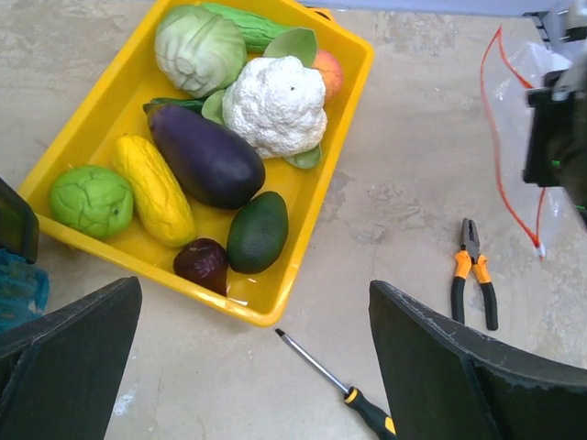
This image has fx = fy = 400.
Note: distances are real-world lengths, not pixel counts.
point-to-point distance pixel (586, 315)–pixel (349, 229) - 37.0 cm
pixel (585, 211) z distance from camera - 27.4 cm
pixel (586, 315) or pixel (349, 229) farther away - pixel (586, 315)
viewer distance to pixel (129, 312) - 13.3 cm
